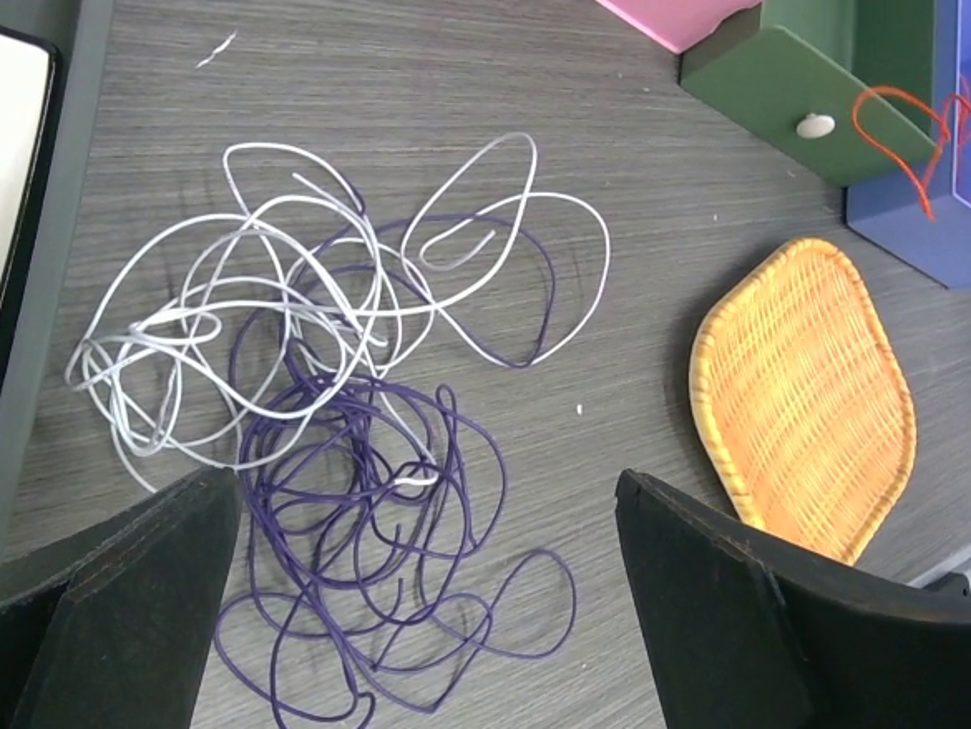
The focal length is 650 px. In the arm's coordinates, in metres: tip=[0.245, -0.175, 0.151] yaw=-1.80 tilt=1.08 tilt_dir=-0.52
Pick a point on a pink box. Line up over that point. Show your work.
Pink box: pixel (678, 24)
Going straight down, the gripper lands at: (276, 482)
Offset right in the picture ≈ 0.226 m
Offset up in the picture ≈ 0.272 m
Picture right, in the arm's axes = (cos(yaw), sin(yaw)) = (cos(-1.80), sin(-1.80)) = (-0.227, -0.974)
Picture up, in the arm's axes = (-sin(yaw), cos(yaw)) = (0.974, -0.227)
Move = offset right · picture right + offset up · picture up = 0.226 · (-0.227, -0.974) + 0.272 · (0.974, -0.227) = (0.214, -0.282) m
New position = tip + move = (0.245, -0.175) + (0.214, -0.282) = (0.459, -0.457) m
Length of the move = √(0.214² + (-0.282)²) = 0.354 m
Already lined up (within 0.02 m)? 0.354 ≥ 0.02, so no
